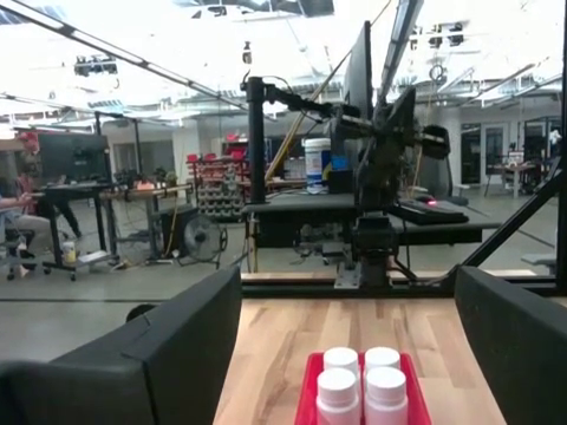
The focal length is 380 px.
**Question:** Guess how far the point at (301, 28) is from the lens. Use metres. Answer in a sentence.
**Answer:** The point at (301, 28) appears at a camera distance of 4.38 m.

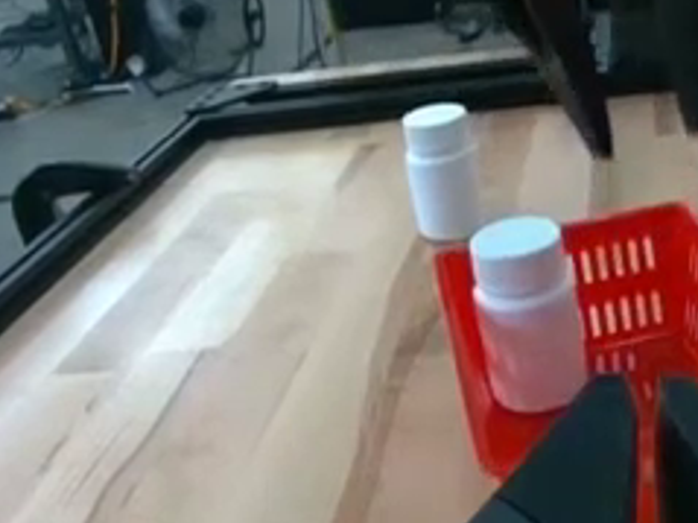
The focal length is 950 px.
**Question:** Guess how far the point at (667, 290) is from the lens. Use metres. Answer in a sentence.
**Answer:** The point at (667, 290) appears at a camera distance of 0.40 m.

